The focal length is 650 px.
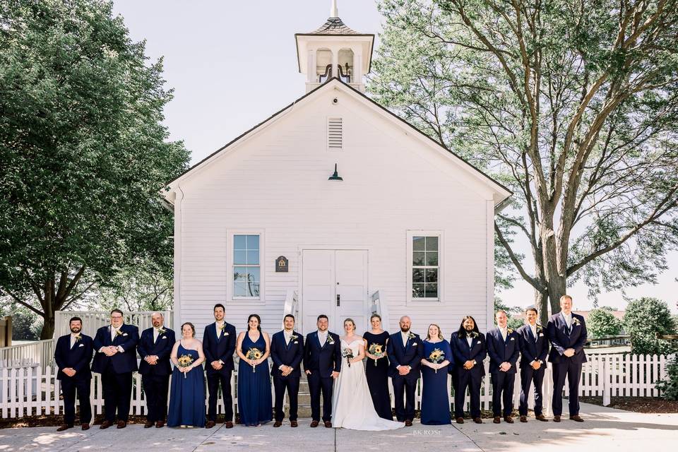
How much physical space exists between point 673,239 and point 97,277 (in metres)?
20.5

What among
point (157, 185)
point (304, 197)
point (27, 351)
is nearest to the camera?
point (304, 197)

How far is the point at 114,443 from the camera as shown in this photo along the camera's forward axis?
945cm

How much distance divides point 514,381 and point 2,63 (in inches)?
582

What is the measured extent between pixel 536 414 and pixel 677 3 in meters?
12.4

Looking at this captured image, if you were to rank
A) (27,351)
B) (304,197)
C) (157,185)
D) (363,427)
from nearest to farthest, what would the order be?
(363,427) < (304,197) < (27,351) < (157,185)

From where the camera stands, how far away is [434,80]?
74.3 ft

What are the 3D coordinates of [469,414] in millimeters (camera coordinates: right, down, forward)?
(2427, 3505, 12117)

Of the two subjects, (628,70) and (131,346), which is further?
(628,70)

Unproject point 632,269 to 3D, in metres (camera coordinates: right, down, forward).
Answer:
(10.61, 1.57, 23.53)

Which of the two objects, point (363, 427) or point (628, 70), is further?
point (628, 70)

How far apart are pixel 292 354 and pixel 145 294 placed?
31.3 meters

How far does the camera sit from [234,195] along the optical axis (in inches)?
579

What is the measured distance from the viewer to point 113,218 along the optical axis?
2122cm

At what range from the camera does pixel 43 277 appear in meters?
19.4

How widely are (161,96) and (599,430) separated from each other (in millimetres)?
20790

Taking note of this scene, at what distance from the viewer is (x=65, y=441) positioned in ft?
31.6

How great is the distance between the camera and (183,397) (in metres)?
10.5

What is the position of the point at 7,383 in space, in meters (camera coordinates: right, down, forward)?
(-5.93, 2.82, 11.63)

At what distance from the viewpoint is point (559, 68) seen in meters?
20.3

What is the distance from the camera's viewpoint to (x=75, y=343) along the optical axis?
1064 centimetres

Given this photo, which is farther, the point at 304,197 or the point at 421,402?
the point at 304,197

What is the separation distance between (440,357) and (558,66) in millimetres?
12380
